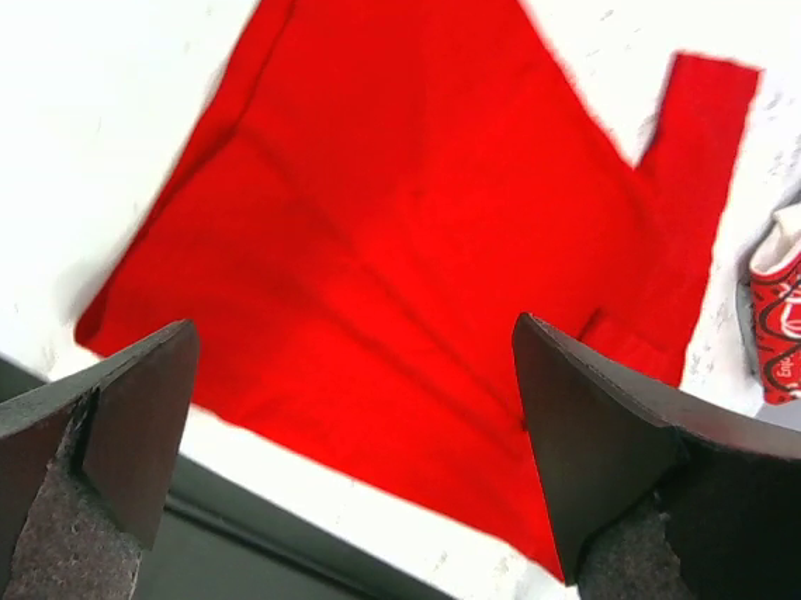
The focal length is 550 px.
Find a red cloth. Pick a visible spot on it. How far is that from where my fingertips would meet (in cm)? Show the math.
Where the fingertips would meet: at (353, 333), depth ≈ 14.9 cm
Red cloth: at (396, 181), depth ≈ 35.5 cm
Ahead = object depth − fingertip depth = 35.5 − 14.9 = 20.6 cm
Right of the fingertips ≈ 2.6 cm
Down from the fingertips ≈ -7.2 cm
Distance = √(ahead² + right² + down²) = √(20.6² + 2.6² + (-7.2)²) = 22.0 cm
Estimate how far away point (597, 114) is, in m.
0.440
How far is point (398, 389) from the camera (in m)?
0.406
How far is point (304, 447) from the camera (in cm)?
37.6
